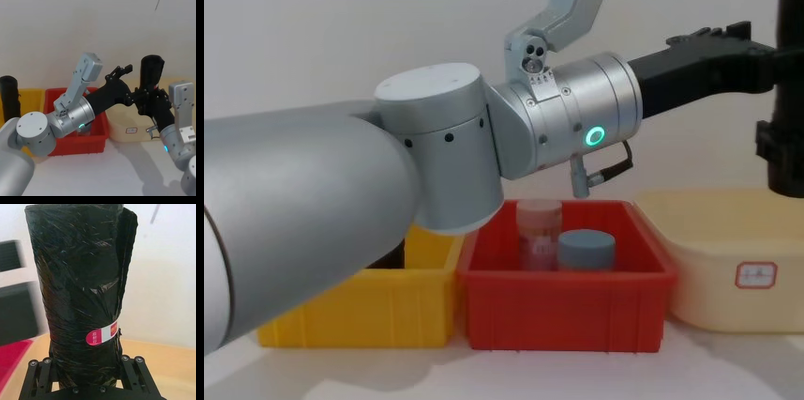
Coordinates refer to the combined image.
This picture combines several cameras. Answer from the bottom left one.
The z-distance from the camera to point 3,249 is 4.2 inches.
In terms of distance to the camera, between point 72,354 and the upright garbage bag seen at 76,271 the larger belongs to point 72,354.
In the comparison between point 131,397 and point 153,329, the closer to the camera is point 131,397.
From the camera's viewpoint, the farther of point 6,396 and point 186,318 is point 186,318.
Point 33,387 has a depth from the camera of 5.0 inches.
Measured point to point, point 3,249 and the upright garbage bag seen at 76,271 are 2.0 inches apart.
The straight-line distance between point 33,387 and point 131,397 is 2.5 inches.
